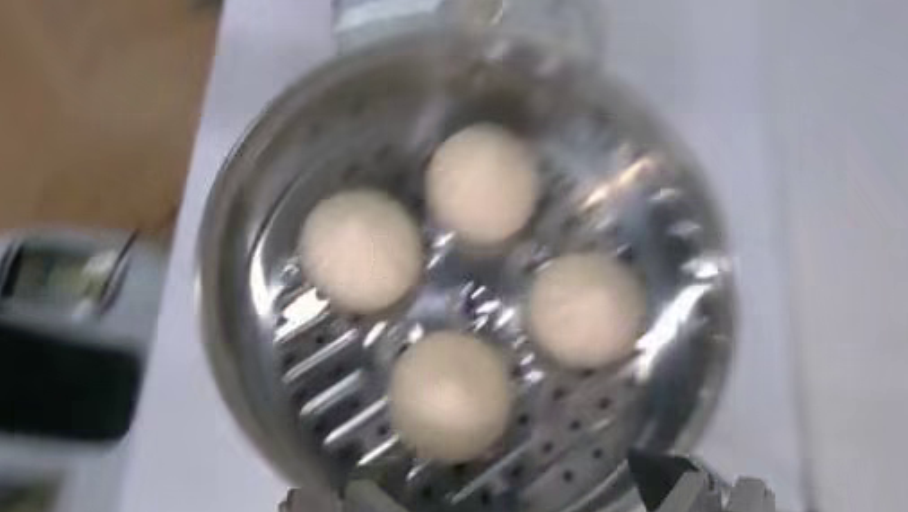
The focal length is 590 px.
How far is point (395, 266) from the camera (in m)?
0.357
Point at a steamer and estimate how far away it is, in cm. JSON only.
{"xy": [682, 385], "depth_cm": 35.3}
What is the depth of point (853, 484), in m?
0.539
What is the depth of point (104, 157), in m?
1.310
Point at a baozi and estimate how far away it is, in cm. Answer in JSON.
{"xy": [481, 182], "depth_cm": 37.4}
